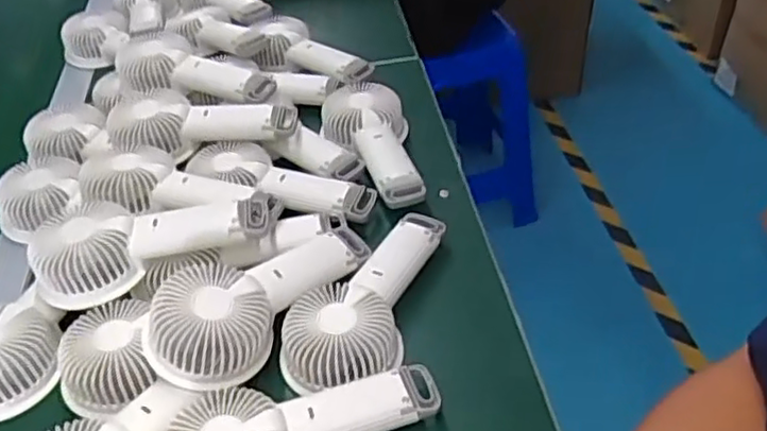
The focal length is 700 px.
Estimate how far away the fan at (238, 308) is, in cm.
50.8
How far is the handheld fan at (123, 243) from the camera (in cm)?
55.4
